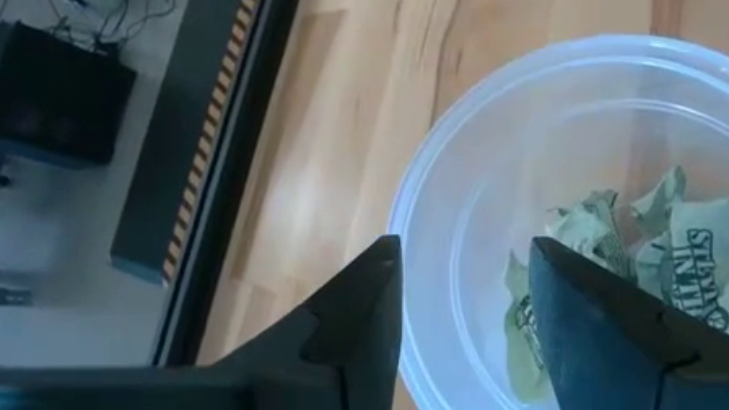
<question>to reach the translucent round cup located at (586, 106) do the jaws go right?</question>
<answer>yes</answer>
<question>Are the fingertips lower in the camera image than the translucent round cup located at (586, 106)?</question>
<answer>yes</answer>
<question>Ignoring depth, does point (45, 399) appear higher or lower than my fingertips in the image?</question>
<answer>lower</answer>
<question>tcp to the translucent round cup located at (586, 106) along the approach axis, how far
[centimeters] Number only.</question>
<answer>4.6</answer>
